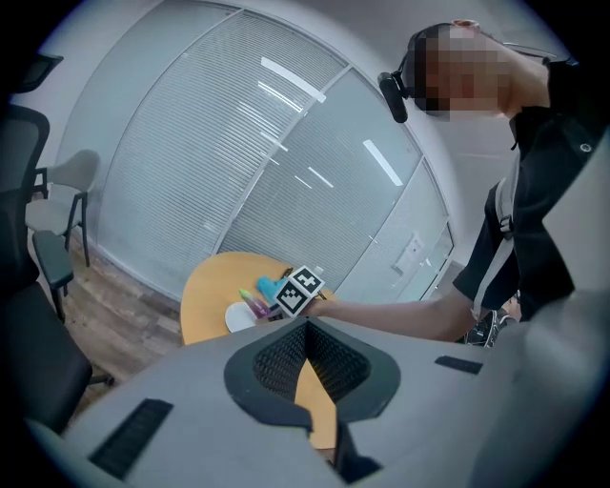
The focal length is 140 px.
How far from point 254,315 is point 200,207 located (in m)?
0.814

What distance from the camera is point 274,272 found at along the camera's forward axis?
81.9 centimetres

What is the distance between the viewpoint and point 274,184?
2.954 feet

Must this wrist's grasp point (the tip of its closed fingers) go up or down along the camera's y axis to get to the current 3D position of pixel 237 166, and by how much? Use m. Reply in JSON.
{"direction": "up", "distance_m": 0.552}

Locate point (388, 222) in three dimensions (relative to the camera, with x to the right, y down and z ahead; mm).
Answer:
(799, -210, 1272)

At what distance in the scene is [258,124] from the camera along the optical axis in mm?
746

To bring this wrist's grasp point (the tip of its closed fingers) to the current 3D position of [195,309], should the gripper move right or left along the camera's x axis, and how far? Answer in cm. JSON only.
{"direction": "left", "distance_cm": 30.1}

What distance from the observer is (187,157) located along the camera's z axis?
0.686 meters

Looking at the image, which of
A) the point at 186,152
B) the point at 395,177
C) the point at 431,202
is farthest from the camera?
the point at 431,202

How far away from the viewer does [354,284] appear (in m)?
1.400

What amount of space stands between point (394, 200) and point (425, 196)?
22.38 inches

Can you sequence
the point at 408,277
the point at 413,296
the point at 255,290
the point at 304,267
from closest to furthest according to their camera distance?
the point at 304,267 < the point at 255,290 < the point at 408,277 < the point at 413,296

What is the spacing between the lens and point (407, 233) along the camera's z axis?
1.411 m

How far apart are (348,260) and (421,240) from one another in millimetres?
1135

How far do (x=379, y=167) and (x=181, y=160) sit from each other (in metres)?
1.484

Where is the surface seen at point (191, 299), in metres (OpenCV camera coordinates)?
(-0.320, 0.156, 0.328)

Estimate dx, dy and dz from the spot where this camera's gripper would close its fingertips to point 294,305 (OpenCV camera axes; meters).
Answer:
(-0.029, 0.068, 0.161)

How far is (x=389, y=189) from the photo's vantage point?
1.162 metres

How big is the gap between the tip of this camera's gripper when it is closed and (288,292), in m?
0.176

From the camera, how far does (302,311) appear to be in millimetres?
291

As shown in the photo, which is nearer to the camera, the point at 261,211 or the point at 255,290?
the point at 255,290

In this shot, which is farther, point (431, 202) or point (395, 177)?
point (431, 202)

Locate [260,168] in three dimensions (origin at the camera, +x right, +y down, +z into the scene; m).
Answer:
(-0.286, -0.488, 0.839)

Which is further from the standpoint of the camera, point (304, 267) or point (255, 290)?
point (255, 290)

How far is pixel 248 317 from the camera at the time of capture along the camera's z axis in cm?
40.0

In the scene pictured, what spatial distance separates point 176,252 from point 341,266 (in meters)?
1.349

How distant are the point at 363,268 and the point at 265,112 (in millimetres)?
1520
